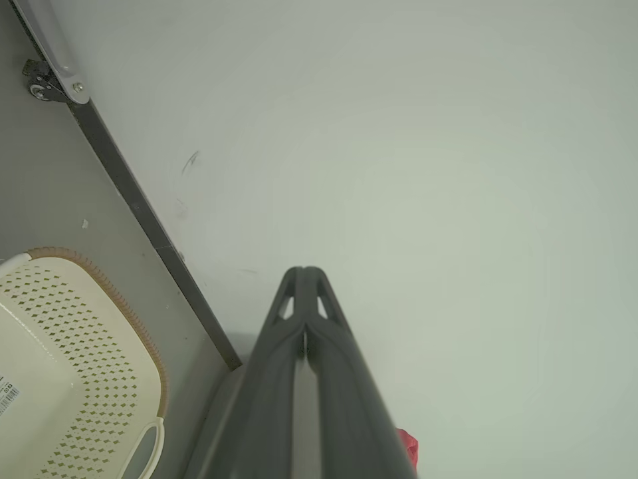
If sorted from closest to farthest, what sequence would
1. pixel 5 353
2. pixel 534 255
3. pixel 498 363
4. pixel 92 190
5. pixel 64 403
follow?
pixel 5 353 → pixel 64 403 → pixel 92 190 → pixel 534 255 → pixel 498 363

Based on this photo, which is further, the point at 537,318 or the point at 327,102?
the point at 537,318

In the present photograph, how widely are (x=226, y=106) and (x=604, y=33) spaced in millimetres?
533

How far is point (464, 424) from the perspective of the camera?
1.002 meters

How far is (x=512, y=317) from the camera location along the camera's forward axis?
0.727m

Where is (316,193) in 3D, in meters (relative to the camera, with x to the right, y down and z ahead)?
(-0.004, -0.082, 0.592)

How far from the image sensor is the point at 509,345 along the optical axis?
78.2 centimetres

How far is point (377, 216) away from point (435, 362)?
1.547 feet

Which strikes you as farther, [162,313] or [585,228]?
[162,313]

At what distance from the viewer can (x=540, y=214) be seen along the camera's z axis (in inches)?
22.51

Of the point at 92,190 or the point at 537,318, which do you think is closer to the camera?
the point at 92,190

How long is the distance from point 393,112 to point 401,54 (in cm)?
8.1

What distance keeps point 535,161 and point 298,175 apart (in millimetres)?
386

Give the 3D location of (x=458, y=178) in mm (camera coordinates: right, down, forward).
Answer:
(237, -102, 552)

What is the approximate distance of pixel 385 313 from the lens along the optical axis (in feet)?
2.493

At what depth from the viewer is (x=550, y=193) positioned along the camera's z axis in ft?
1.795

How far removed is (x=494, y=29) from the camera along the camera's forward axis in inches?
16.58

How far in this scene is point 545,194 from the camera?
1.803ft

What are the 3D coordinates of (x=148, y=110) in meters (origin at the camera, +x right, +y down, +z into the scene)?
(-0.280, -0.213, 0.521)

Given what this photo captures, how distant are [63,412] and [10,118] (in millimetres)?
428

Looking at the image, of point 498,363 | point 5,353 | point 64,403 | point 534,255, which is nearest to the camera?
point 5,353

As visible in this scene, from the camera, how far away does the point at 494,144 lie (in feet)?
1.679

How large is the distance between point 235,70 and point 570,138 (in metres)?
0.518
